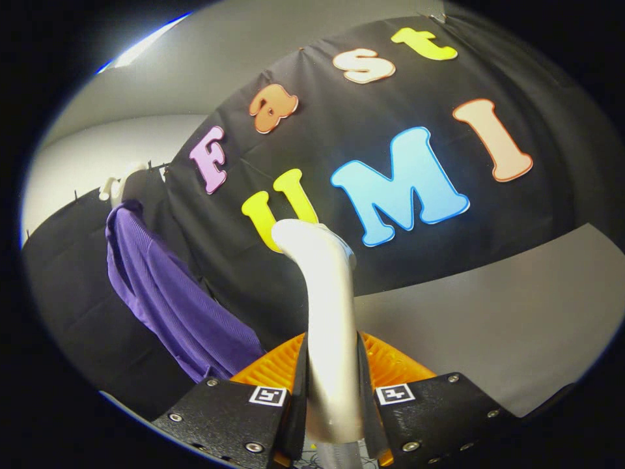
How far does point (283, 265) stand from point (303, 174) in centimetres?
40.2

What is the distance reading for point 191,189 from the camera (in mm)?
968

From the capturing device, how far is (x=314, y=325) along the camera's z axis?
4.68 inches

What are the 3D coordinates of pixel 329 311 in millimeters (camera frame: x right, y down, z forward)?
(9, 53, 120)

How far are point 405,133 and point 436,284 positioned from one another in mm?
475

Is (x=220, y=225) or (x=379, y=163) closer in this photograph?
(x=379, y=163)

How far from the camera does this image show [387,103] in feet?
1.634

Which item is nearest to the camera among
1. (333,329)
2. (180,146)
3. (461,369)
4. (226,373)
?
(333,329)

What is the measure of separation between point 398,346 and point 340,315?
195 millimetres

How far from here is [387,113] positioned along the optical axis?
0.508 metres

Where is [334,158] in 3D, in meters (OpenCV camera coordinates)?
(0.065, -0.275, 0.632)

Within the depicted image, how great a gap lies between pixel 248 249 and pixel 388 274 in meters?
0.584

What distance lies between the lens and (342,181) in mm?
642

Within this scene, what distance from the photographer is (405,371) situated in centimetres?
7.5

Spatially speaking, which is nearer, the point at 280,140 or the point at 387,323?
the point at 387,323

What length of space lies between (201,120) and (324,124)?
92.91 inches

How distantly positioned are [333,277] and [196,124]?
2773 millimetres

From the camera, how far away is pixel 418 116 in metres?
0.468

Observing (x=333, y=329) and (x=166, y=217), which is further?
(x=166, y=217)

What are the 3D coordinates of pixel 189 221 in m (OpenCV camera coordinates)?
(-0.659, -0.087, 1.002)

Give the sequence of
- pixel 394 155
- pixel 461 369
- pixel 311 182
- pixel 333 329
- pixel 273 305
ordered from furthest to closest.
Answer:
pixel 273 305 → pixel 311 182 → pixel 394 155 → pixel 461 369 → pixel 333 329

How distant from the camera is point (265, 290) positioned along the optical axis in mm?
902

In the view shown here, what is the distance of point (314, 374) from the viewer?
9.2cm
